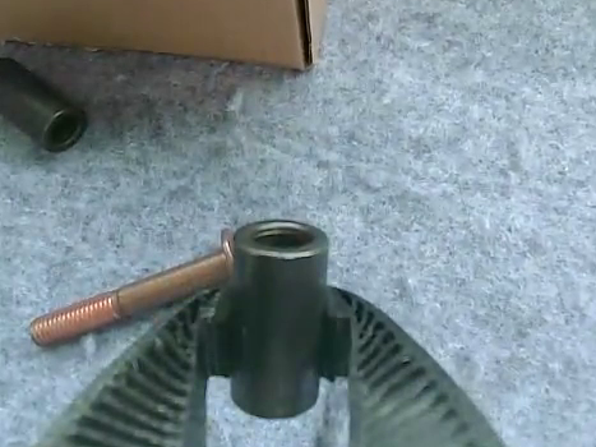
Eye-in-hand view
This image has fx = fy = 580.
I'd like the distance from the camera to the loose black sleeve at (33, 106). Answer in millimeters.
194 millimeters
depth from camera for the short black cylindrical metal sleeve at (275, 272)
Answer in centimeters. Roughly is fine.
11 centimeters
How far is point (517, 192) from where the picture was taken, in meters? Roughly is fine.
0.19 meters
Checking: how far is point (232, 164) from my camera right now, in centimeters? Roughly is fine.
20 centimeters
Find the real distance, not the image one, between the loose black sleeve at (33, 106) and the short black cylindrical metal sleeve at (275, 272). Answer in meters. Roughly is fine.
0.13 meters
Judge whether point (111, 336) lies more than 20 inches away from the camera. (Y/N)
N
